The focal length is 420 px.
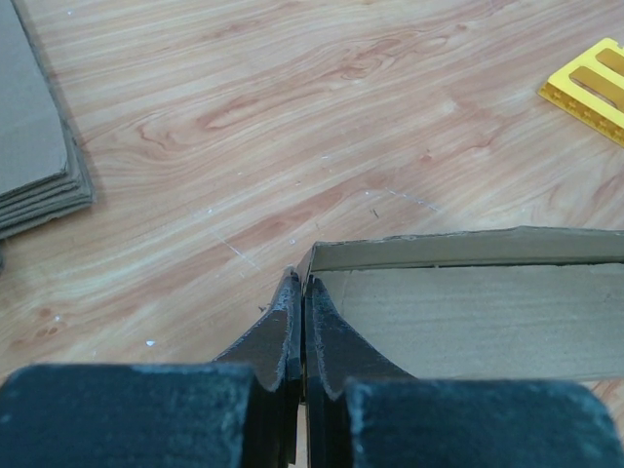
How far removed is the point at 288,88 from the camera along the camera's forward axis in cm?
33.4

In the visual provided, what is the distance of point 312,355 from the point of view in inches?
3.30

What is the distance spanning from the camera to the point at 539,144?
36.5cm

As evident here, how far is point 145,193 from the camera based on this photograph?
26.8 cm

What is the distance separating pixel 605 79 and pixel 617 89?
1.4 centimetres

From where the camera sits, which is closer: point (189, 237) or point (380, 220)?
point (189, 237)

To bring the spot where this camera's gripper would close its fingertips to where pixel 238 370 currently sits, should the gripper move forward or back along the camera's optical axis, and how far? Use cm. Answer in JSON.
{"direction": "back", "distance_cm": 11.5}

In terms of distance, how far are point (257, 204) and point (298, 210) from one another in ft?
0.091

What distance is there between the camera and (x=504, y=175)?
0.339 m

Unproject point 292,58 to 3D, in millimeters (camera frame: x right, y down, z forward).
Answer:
(-16, -146, 351)

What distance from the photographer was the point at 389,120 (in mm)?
341

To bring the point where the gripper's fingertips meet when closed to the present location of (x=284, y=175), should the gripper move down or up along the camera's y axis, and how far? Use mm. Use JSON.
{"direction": "up", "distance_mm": 60}

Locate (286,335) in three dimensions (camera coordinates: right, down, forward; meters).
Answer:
(-0.006, 0.022, 0.092)

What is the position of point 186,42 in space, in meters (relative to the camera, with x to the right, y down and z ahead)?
(-0.100, -0.153, 0.335)

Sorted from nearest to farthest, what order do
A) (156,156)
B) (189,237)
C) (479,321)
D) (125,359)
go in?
(479,321)
(125,359)
(189,237)
(156,156)

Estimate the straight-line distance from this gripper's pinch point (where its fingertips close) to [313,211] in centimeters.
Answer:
14.3

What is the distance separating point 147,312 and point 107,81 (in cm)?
17.6

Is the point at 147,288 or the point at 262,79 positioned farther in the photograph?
the point at 262,79

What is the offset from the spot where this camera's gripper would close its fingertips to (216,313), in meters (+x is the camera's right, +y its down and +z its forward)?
(-0.053, 0.027, 0.094)

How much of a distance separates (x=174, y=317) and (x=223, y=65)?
0.203 metres

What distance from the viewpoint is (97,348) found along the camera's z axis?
0.728ft

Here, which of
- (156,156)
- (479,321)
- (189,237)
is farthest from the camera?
(156,156)

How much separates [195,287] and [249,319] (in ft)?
0.121

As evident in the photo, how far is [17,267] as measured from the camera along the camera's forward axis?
0.232 m

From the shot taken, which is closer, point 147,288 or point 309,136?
point 147,288

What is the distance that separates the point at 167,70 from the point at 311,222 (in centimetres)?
16.3

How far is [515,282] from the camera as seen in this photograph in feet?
0.595
